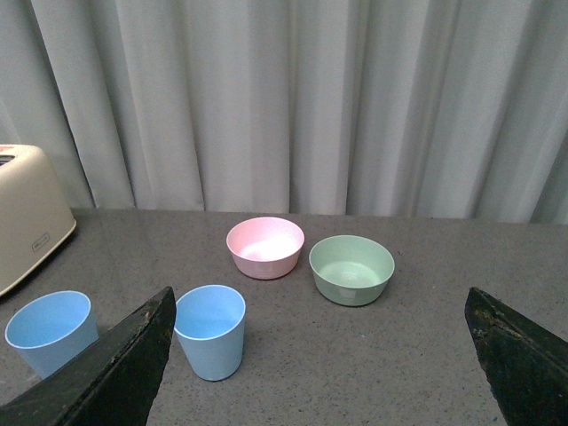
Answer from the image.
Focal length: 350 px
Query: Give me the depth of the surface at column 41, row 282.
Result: 0.532 meters
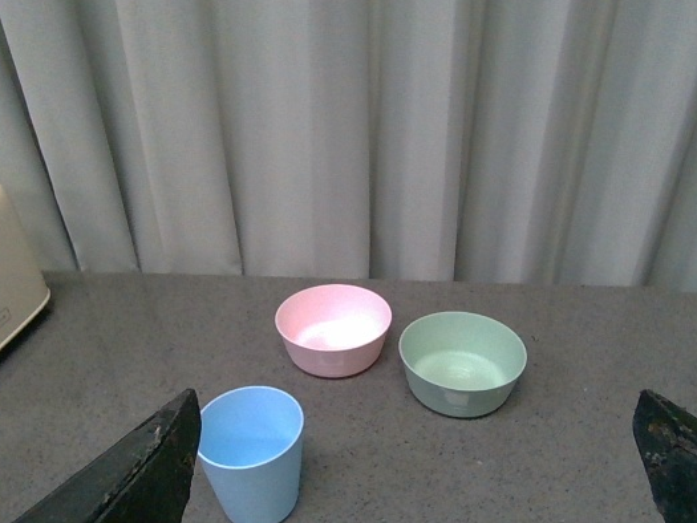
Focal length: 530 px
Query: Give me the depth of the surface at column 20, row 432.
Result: 0.474 meters
